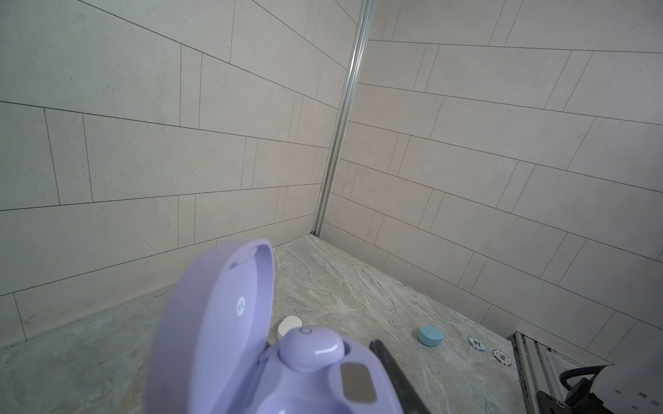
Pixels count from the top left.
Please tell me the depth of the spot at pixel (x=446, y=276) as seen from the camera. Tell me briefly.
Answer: The depth of the spot at pixel (x=446, y=276) is 30.3 inches.
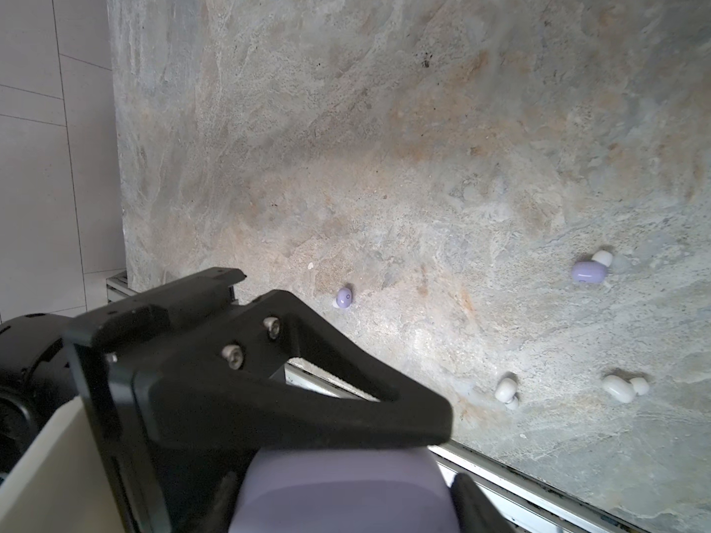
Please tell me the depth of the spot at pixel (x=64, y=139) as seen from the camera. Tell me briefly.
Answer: The depth of the spot at pixel (x=64, y=139) is 21.8 inches.
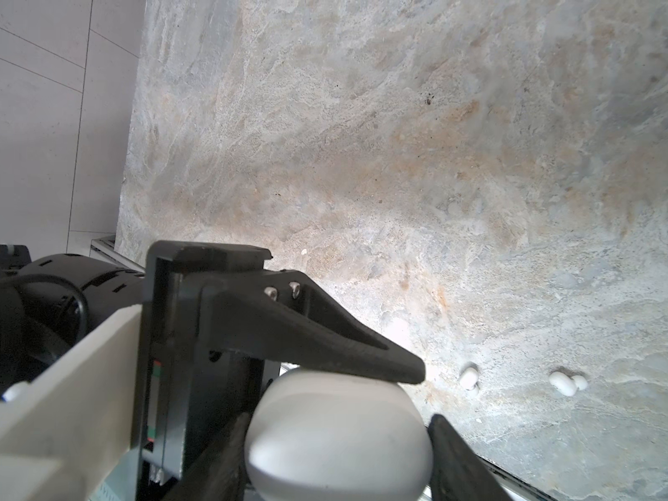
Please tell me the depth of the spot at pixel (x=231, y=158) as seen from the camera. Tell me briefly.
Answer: The depth of the spot at pixel (x=231, y=158) is 17.0 inches.
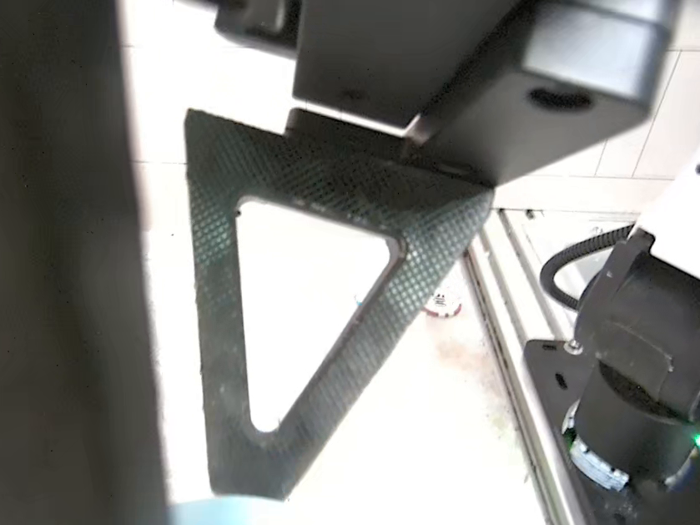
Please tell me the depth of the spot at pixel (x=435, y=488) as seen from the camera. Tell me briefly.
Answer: The depth of the spot at pixel (x=435, y=488) is 15.2 inches.
